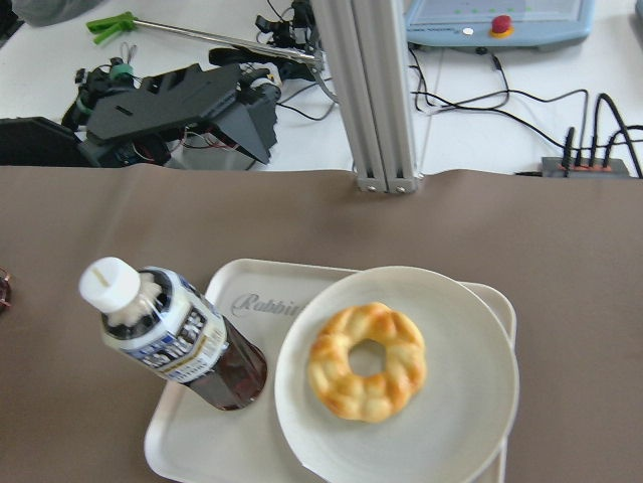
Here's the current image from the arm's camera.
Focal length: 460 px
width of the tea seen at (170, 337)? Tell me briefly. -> The physical width of the tea seen at (170, 337) comes out to 6.1 centimeters.
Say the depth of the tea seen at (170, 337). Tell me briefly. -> The range from the camera to the tea seen at (170, 337) is 30.1 centimeters.
